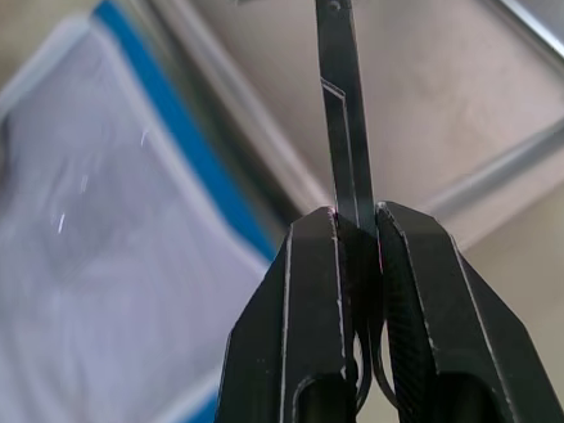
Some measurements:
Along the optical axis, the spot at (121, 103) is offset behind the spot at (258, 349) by 5.9 inches.
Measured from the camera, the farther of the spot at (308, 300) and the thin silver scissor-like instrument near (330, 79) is the thin silver scissor-like instrument near (330, 79).
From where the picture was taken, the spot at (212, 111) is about 8.9 inches away.
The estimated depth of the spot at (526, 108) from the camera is 9.9 inches.
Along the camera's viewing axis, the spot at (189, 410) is 6.8 inches out.
